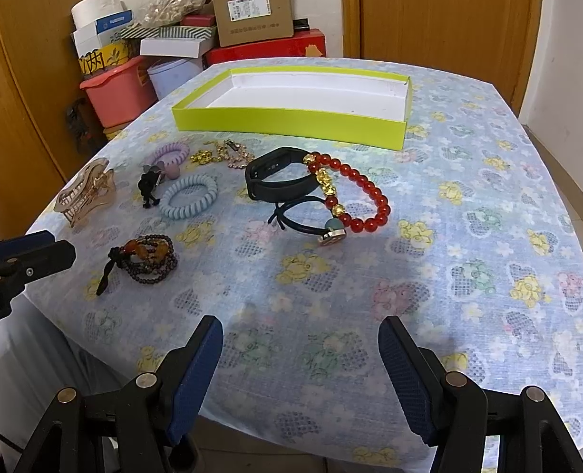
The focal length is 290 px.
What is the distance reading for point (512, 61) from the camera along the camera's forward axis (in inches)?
33.52

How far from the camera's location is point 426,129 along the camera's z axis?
11.47 inches

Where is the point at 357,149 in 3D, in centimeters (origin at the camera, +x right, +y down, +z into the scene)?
(6.3, -8.5, 26.9)

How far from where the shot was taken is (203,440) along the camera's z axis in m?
0.50

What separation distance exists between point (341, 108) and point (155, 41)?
29.46 inches

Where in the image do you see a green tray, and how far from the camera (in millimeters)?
(290, 121), 282 millimeters

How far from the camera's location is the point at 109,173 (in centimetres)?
26.0

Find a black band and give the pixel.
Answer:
[276,181]

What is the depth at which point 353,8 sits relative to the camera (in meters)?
0.81

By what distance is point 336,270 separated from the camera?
7.21 inches

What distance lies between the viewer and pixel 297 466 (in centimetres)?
45.9

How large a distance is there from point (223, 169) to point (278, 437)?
0.752 feet

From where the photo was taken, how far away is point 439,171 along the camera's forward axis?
0.24 m

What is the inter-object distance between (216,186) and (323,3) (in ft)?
3.30

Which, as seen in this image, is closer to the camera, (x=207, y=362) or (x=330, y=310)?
(x=207, y=362)

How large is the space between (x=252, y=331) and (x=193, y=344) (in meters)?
0.07

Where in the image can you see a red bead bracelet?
[360, 200]

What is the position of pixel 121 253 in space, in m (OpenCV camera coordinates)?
(-0.130, 0.012, 0.196)

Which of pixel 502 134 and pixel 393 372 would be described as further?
pixel 502 134
